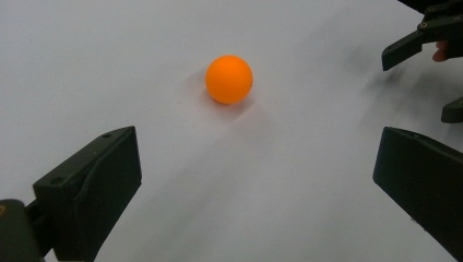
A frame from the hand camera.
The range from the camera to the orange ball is 18.6 cm.
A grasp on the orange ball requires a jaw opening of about 3.9 cm.
